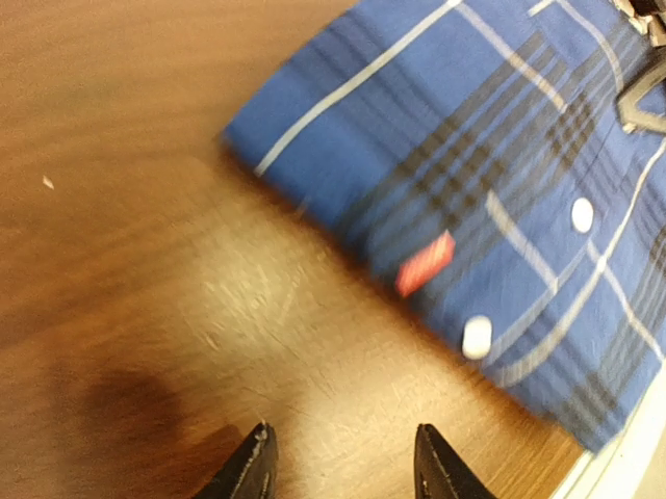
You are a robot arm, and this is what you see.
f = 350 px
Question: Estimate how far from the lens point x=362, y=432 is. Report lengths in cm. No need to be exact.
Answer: 14

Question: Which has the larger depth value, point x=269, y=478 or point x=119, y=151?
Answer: point x=119, y=151

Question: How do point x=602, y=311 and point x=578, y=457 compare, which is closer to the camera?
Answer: point x=602, y=311

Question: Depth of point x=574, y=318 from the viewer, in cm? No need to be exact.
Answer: 14

